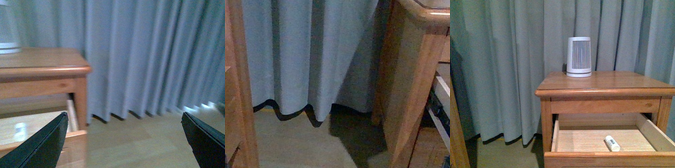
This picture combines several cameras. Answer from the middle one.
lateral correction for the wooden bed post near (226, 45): left
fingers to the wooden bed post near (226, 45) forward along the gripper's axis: 34 cm
